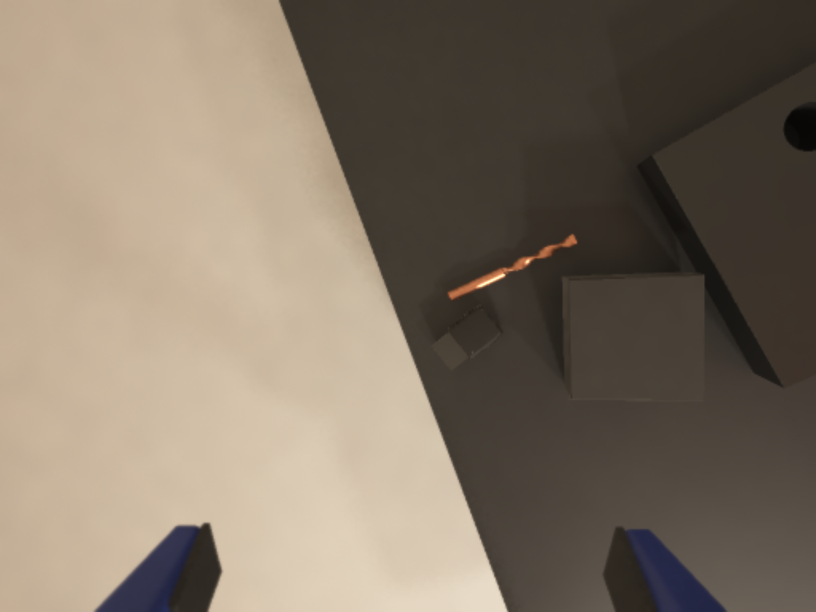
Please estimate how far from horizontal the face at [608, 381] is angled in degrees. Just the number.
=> 0
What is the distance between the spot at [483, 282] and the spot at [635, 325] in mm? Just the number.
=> 93
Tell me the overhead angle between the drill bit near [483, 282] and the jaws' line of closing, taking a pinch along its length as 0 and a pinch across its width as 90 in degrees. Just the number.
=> 26
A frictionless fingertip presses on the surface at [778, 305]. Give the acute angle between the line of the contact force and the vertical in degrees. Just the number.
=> 0
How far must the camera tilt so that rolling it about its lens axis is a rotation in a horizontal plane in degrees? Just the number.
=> 13
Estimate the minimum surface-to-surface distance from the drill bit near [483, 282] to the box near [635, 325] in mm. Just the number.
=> 15
